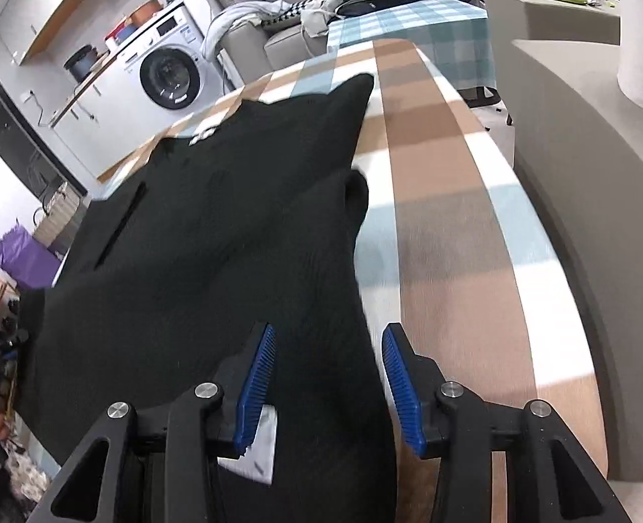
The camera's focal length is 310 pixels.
Relative to the camera, the surface at (x=201, y=431) sits at a depth of 6 cm.
In this photo, of the surface at (x=260, y=15) and the surface at (x=549, y=178), the one closer to the camera is the surface at (x=549, y=178).
As for the surface at (x=457, y=377) and the surface at (x=64, y=215), the farther away is the surface at (x=64, y=215).
